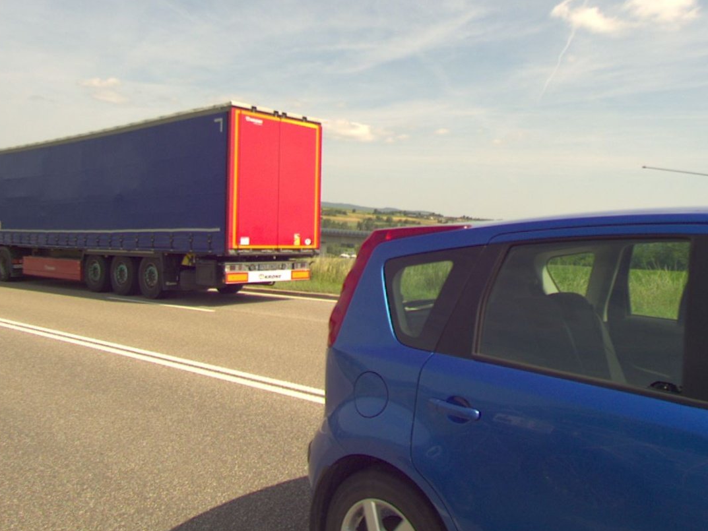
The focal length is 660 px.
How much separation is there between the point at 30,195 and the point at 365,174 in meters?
11.3

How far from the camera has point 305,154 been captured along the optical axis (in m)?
11.7

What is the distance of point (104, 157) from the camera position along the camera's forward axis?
16.1 meters

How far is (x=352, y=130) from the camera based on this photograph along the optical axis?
12.6m

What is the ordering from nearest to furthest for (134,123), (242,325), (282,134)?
(242,325)
(282,134)
(134,123)

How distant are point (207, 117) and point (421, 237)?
11.7m

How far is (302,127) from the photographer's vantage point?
37.6 ft

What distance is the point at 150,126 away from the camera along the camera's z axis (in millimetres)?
14750

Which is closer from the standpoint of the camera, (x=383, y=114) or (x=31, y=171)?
(x=383, y=114)

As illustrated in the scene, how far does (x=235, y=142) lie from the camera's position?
12684 mm

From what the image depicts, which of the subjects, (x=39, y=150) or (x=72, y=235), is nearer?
(x=72, y=235)

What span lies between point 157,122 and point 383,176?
17.5 ft

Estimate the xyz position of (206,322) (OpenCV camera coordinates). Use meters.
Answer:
(-2.47, 0.93, 11.15)

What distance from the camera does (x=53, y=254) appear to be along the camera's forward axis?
62.6ft

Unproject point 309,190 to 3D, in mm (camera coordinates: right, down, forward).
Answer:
(-812, -1314, 11807)

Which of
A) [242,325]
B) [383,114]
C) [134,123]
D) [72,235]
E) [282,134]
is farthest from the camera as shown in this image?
[72,235]

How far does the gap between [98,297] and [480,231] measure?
48.5 ft

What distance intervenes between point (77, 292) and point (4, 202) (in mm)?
5007

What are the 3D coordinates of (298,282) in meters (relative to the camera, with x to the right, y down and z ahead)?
(-0.35, 0.10, 4.12)

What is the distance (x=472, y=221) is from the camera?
285 cm

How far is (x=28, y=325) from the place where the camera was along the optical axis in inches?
433

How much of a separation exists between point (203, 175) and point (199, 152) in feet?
1.58

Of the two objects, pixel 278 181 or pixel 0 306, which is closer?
pixel 278 181
